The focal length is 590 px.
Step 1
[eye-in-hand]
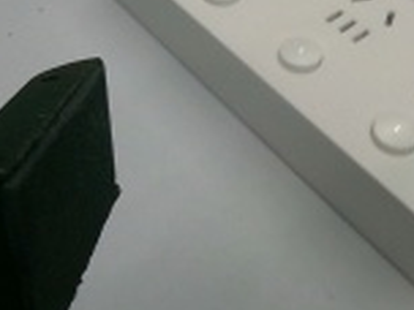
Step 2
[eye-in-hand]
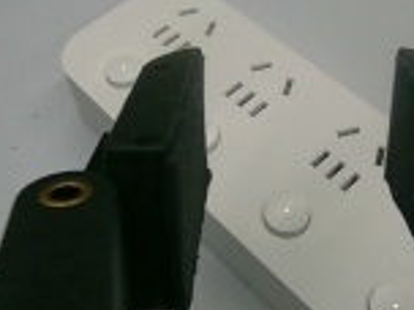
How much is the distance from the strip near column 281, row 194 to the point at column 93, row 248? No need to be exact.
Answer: 122 millimetres
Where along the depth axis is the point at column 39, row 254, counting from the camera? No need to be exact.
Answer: 69 millimetres
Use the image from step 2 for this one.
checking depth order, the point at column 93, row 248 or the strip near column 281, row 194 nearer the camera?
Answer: The point at column 93, row 248
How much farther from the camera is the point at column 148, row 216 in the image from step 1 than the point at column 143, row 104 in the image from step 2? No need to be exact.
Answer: 106 millimetres
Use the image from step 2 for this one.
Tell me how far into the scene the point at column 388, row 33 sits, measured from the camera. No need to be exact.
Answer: 261 millimetres
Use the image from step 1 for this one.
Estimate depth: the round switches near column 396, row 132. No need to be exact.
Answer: 172 millimetres
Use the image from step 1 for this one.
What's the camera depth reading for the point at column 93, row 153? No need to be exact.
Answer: 100 millimetres
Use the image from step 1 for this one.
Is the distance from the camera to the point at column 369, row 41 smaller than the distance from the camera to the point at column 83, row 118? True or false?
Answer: False
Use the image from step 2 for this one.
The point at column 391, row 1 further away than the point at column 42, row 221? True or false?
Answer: True
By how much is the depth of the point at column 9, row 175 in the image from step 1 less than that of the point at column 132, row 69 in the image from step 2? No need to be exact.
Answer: 147 millimetres
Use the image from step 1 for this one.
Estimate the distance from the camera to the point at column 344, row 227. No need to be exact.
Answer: 193 millimetres
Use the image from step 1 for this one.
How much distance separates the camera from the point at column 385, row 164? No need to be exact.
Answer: 169 millimetres
